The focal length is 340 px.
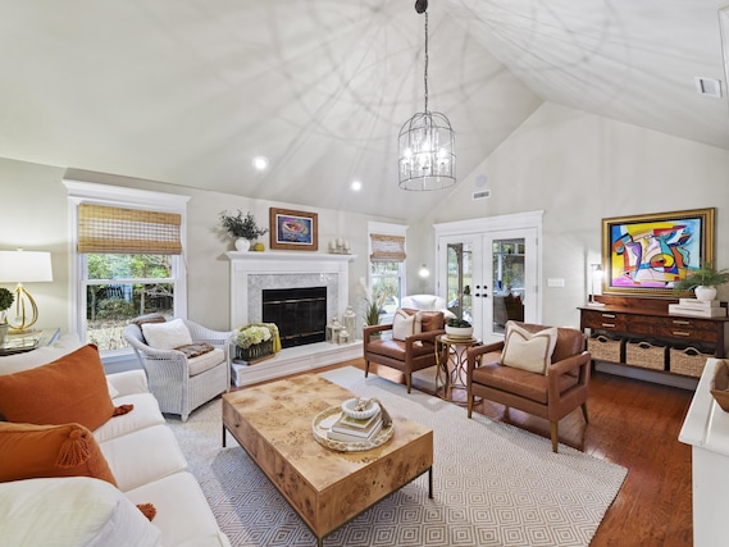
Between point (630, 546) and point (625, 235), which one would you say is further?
point (625, 235)

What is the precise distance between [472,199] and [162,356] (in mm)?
5125

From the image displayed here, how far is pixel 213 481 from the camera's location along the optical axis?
7.30 ft

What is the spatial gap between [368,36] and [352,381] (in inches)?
144

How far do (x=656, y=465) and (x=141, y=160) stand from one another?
17.0ft

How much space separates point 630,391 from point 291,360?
395 centimetres

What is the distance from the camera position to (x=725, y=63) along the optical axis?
1.41 meters

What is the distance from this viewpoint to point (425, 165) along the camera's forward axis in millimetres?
3229

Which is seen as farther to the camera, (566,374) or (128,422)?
(566,374)

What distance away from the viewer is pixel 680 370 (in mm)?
3546

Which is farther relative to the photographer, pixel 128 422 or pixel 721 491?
pixel 128 422

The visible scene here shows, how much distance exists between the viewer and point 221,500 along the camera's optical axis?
80.9 inches

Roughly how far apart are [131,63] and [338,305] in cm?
384

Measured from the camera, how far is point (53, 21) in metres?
2.34

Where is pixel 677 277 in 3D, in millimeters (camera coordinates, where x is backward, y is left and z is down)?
(-3865, -3575, 45)

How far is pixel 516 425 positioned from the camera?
2.92 m

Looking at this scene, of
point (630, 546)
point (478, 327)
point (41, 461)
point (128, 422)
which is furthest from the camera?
point (478, 327)

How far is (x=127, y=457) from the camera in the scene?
1.69m

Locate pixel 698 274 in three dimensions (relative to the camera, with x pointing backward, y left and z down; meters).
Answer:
(-3.49, -3.46, 0.01)

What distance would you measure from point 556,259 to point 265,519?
4764mm

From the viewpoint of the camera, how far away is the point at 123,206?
370 centimetres

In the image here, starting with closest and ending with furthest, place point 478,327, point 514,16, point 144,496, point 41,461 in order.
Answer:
point 41,461
point 144,496
point 514,16
point 478,327

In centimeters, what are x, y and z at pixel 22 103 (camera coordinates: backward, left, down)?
(-280, 280, -139)
